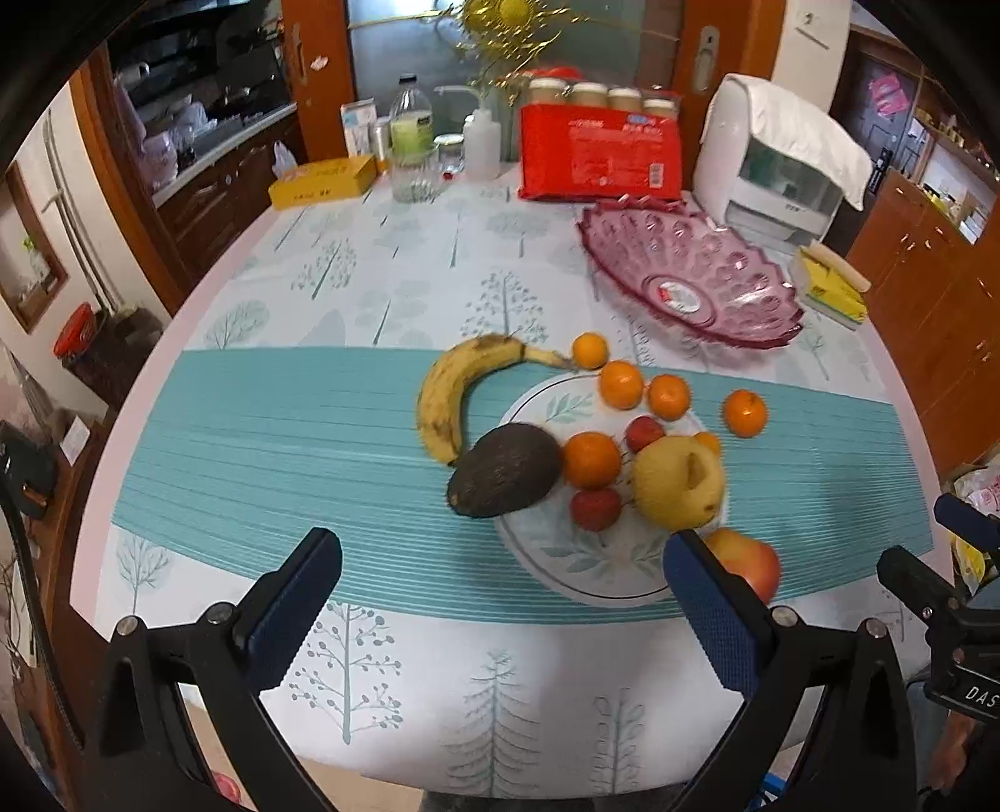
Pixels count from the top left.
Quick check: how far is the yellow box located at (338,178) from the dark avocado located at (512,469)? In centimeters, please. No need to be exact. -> 58 cm or so.
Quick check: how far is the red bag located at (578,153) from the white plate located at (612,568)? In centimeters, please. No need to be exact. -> 54 cm or so.
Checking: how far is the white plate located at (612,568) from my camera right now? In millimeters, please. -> The white plate located at (612,568) sits about 253 mm away.
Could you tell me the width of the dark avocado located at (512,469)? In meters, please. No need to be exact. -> 0.05 m or so.
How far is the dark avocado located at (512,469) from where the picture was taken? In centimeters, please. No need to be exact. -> Somewhere near 24 cm.
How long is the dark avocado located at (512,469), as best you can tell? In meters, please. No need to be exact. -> Probably 0.08 m.
